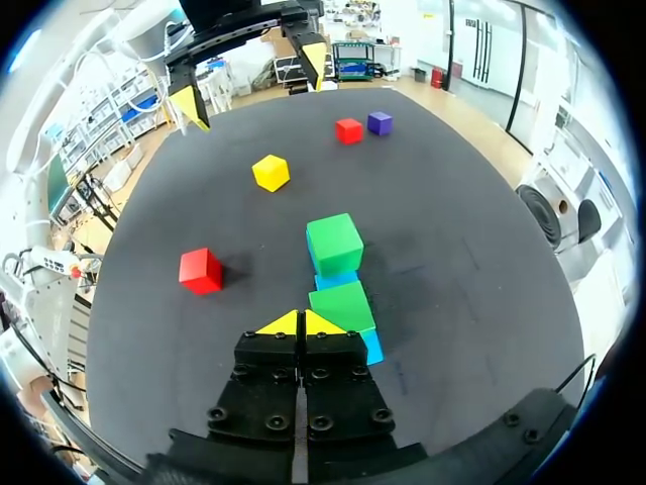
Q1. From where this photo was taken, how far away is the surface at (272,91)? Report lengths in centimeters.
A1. 301 centimeters

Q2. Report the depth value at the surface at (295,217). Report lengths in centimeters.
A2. 23 centimeters

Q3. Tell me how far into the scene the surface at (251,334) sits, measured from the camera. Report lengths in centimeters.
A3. 7 centimeters

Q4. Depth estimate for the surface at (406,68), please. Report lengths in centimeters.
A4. 321 centimeters

